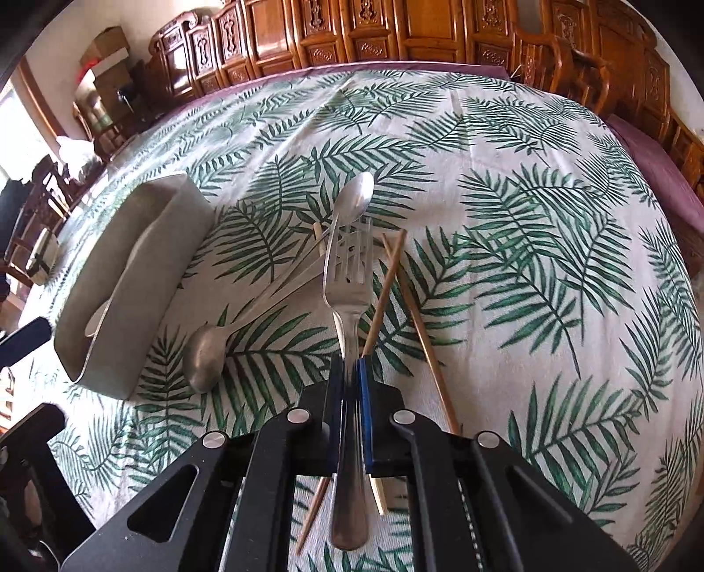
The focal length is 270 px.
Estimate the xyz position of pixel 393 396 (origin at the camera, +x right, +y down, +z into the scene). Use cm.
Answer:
(1.5, 3.6, 9.2)

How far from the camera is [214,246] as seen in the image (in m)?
0.21

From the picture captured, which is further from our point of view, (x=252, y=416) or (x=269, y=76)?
(x=269, y=76)

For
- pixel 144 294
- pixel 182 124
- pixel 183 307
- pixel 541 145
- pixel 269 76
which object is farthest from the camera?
pixel 269 76

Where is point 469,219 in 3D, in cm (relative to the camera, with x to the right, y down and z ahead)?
(8.8, -5.7, 18.1)

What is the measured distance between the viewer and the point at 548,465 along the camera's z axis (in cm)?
9.7

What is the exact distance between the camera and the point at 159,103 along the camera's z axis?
1110 millimetres

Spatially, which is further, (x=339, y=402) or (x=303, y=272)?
(x=303, y=272)

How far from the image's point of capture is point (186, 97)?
3.551 ft

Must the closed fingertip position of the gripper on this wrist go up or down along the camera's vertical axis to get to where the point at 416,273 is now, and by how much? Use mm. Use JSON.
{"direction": "up", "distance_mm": 52}

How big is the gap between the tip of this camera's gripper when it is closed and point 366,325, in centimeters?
3.5

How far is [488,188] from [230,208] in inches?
9.23

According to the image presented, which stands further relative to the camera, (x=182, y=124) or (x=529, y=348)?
(x=182, y=124)

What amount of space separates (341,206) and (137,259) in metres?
0.16

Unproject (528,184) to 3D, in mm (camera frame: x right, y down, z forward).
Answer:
(160, -101, 190)

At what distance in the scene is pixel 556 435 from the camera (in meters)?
0.10

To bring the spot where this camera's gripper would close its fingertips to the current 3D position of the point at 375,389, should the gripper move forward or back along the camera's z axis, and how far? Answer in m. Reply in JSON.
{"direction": "back", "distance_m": 0.035}

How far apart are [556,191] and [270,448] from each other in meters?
0.28

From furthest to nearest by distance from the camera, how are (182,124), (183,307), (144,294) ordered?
(182,124)
(183,307)
(144,294)

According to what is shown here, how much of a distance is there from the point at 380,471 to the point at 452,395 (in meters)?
0.08

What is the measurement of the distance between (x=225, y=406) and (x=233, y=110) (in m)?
0.53

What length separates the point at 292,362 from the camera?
0.15 m

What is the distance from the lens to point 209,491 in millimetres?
47

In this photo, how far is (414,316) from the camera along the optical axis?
0.15 metres

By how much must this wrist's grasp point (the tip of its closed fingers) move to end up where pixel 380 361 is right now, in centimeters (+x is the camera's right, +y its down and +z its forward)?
(1.5, -0.1, 1.7)

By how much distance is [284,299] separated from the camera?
17.5 centimetres

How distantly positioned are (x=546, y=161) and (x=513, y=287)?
180 millimetres
